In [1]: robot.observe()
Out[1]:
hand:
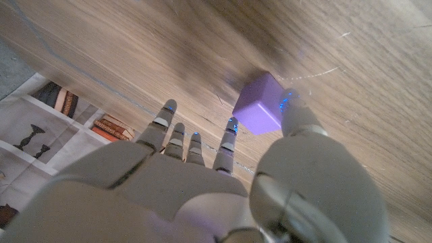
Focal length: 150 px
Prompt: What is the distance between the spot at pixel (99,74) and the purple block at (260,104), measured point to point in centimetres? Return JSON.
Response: {"value_cm": 36.8}

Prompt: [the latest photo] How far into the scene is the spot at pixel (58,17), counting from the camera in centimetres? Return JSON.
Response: {"value_cm": 23.4}

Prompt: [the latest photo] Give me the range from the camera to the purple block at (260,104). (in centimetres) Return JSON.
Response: {"value_cm": 13.5}

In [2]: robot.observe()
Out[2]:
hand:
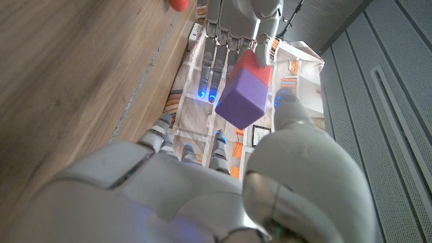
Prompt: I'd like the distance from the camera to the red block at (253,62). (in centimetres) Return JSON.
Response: {"value_cm": 17.2}

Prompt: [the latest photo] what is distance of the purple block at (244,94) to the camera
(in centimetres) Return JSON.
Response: {"value_cm": 14.5}

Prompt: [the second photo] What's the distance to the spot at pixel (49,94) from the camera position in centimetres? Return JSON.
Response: {"value_cm": 16.6}

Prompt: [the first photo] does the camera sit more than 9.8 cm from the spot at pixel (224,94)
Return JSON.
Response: {"value": true}

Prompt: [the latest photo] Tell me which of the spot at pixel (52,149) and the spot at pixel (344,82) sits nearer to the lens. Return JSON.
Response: {"value": "spot at pixel (52,149)"}

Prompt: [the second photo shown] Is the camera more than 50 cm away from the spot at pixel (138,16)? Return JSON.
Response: {"value": false}

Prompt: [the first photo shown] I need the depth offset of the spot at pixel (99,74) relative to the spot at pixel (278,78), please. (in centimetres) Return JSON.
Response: {"value_cm": 17.4}

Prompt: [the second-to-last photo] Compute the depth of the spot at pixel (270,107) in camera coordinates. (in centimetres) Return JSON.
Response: {"value_cm": 14.0}

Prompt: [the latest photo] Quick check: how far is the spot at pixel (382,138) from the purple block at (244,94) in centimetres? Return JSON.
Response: {"value_cm": 159.5}

